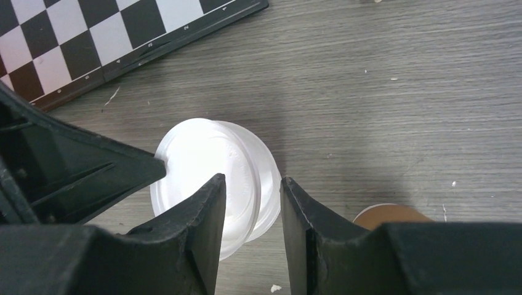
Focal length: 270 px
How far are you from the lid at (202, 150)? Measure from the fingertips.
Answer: 5.1 cm
